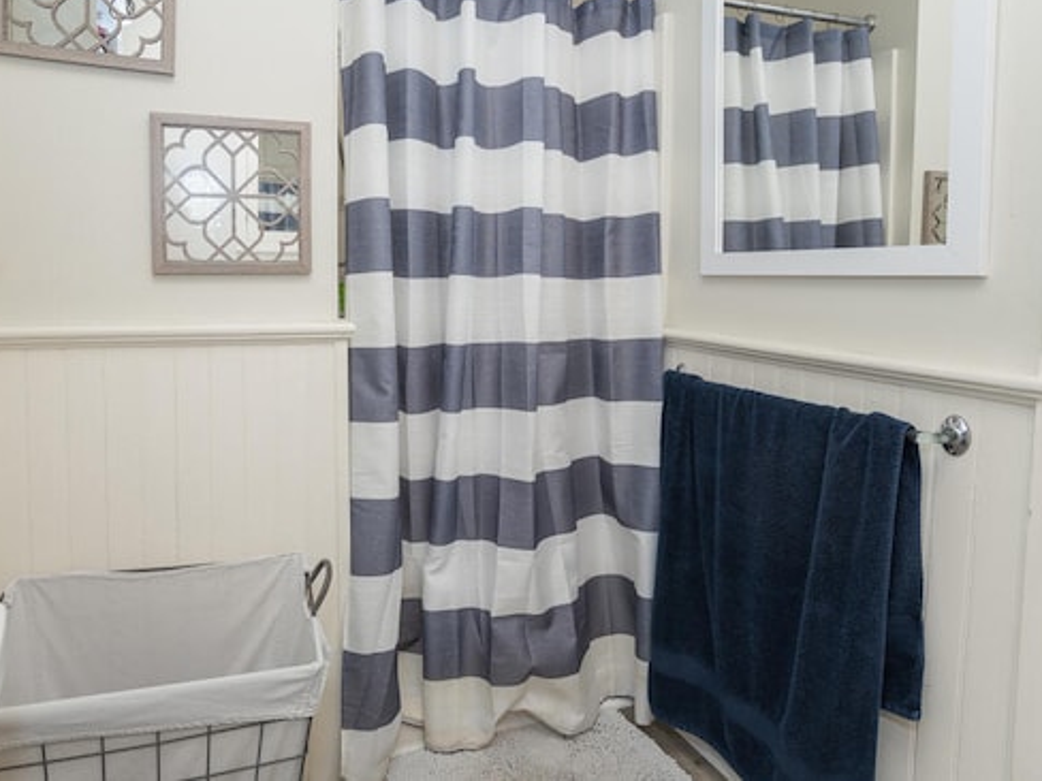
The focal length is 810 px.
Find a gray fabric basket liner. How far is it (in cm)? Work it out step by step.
Pixel: (159, 649)
Endpoints: (5, 671), (321, 632)
Size in the image = sqrt((321 - 5)^2 + (671 - 632)^2) = 318 px
True size ≈ 52.4 cm
Depth = focal length * true size / size in the image = 810 * 52.4 / 318 = 133.5 cm
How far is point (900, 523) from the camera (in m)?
1.242
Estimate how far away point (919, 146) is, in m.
1.251
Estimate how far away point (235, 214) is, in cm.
141.3
